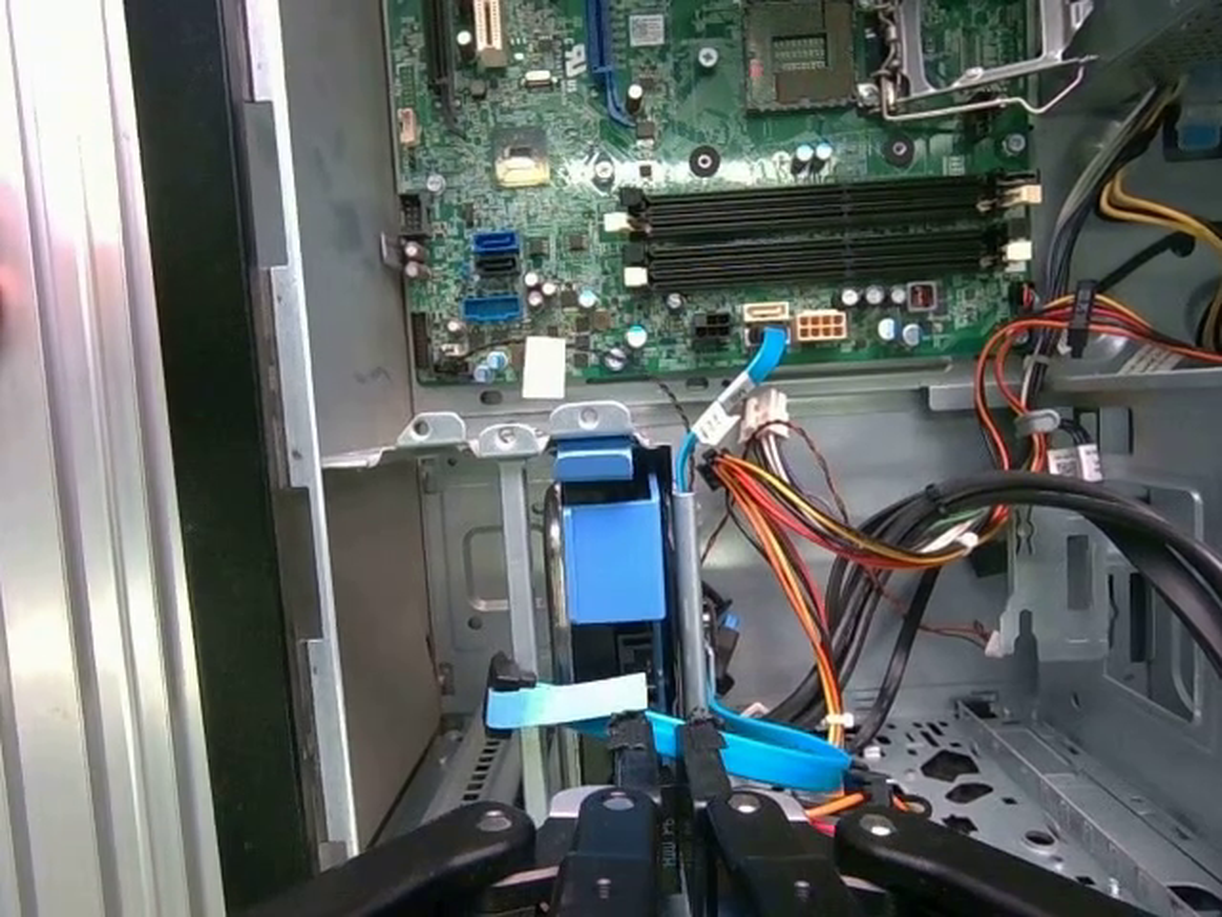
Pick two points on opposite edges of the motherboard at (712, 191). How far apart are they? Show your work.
Physical size ~ 24.3 cm
Endpoints: (400, 191), (1035, 191)
Size in the image = 1035 - 400 = 635 px
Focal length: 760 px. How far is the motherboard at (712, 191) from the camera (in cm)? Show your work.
Distance = focal length * physical size / size in the image = 760 * 24.3 / 635 = 29.1 cm
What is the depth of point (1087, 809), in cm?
24.2
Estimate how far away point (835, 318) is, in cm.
29.5
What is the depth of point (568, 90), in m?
0.298
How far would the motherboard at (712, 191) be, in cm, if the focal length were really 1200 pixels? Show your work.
Distance = focal length * physical size / size in the image = 1200 * 24.3 / 635 = 45.9 cm
